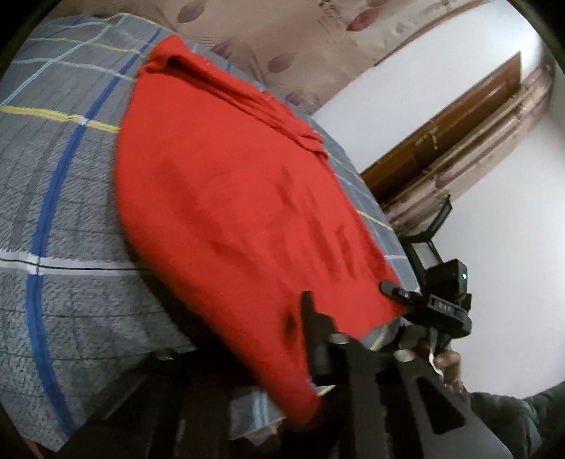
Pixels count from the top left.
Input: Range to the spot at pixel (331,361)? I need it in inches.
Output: around 3.0 in
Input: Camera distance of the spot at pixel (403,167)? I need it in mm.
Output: around 1110 mm
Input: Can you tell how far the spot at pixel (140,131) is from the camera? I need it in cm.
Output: around 12.1 cm
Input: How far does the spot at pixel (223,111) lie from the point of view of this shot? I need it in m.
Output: around 0.238 m
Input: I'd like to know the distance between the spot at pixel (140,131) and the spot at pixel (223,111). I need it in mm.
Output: around 147 mm
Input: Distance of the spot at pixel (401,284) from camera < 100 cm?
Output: yes
